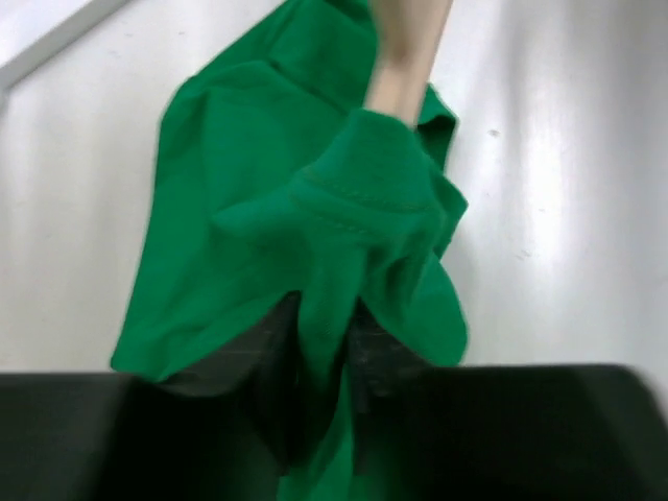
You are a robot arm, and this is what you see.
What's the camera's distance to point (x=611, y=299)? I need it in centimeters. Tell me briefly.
The distance between the lens and point (x=611, y=299) is 26.6 cm.

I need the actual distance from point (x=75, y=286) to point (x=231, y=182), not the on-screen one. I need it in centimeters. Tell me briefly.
Straight-line distance, point (x=75, y=286) to point (x=231, y=182): 16.2 cm.

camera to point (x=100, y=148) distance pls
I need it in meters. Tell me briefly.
The camera is separated from point (x=100, y=148) by 0.320 m.

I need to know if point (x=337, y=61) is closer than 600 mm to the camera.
Yep

